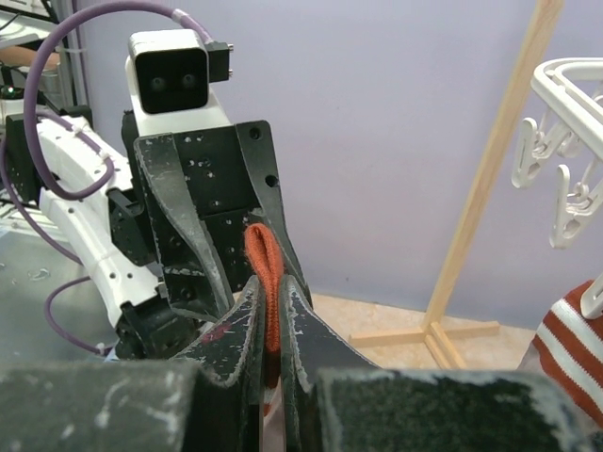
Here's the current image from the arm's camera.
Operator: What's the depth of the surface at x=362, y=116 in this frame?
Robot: Around 640mm.
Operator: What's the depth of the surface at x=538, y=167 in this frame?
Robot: Around 306mm.
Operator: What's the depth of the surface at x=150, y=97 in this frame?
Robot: Around 227mm.
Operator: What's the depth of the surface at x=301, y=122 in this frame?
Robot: Around 658mm.
